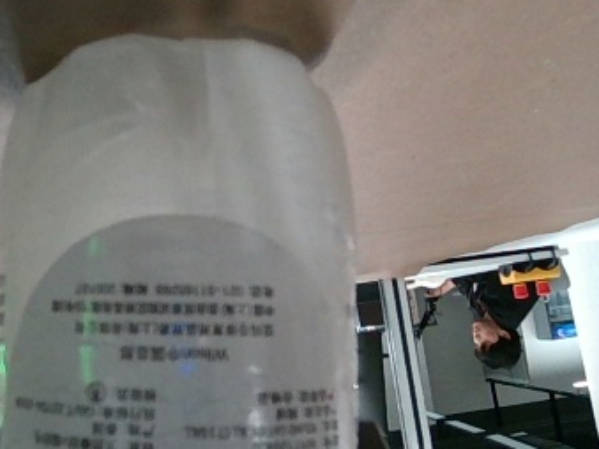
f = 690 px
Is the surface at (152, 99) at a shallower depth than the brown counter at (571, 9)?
yes
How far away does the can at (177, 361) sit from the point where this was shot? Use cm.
10 centimeters
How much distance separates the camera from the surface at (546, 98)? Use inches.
8 inches
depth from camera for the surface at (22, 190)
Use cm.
11 centimeters
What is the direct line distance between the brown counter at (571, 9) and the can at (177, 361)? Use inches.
4 inches
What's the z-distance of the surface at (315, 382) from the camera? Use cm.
11 centimeters
